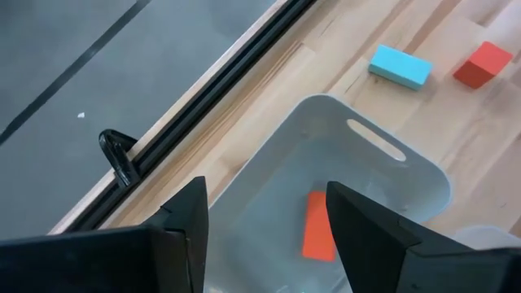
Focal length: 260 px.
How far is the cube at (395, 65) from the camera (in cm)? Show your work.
Actual size: about 6.1 cm
Opposite edges: (373, 57), (427, 77)
Size in pixels = sqrt((427 - 373)^2 + (77 - 57)^2) = 58 px
Distance from the camera = focal length * actual size / size in pixels = 260 * 6.1 / 58 = 27.3 cm
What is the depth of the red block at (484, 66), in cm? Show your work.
Actual size: about 3.0 cm
Opposite edges: (472, 54), (494, 76)
Size in pixels = sqrt((494 - 472)^2 + (76 - 54)^2) = 31 px
Distance from the camera = focal length * actual size / size in pixels = 260 * 3.0 / 31 = 25.2 cm
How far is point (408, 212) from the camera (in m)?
0.245
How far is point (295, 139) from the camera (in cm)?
28.8
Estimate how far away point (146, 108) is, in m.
1.391
